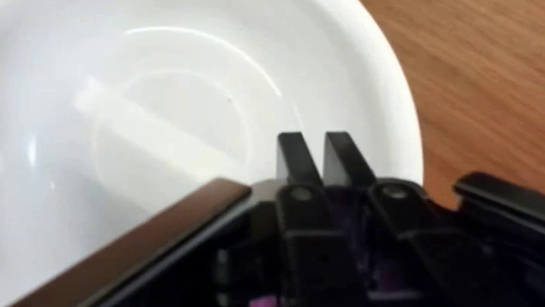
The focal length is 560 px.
Query: Tell me how far into the scene the spot at pixel (528, 6) sits, measured from the camera.
Result: Approximately 28.4cm
Query: Which is nearest the camera out of the spot at pixel (23, 48) and the spot at pixel (494, 136)?
Result: The spot at pixel (23, 48)
Query: I'm wondering how far the spot at pixel (23, 48) is from the bowl at (196, 121).
Result: Approximately 8.9cm
Query: The bowl at (196, 121) and the spot at pixel (389, 183): which one is nearer to the camera?
Result: The spot at pixel (389, 183)
